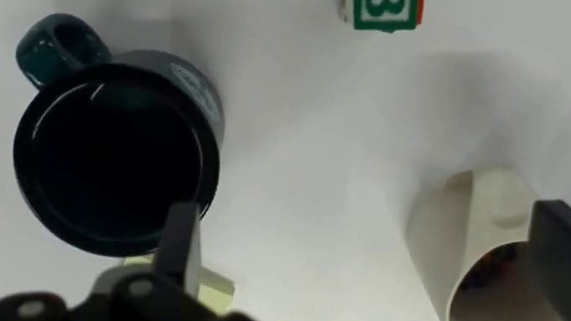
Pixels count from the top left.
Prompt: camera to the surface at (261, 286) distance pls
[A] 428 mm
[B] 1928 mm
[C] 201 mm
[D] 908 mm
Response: [A]

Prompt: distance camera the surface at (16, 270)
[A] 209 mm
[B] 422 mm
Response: [B]

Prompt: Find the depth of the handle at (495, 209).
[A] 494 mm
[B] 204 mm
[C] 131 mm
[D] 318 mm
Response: [D]

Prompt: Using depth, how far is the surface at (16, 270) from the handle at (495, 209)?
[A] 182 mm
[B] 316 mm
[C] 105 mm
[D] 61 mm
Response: [B]

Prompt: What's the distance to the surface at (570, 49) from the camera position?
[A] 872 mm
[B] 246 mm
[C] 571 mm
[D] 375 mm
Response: [D]

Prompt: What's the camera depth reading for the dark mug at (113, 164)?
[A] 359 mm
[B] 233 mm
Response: [A]

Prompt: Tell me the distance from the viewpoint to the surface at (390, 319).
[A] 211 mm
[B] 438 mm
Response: [B]

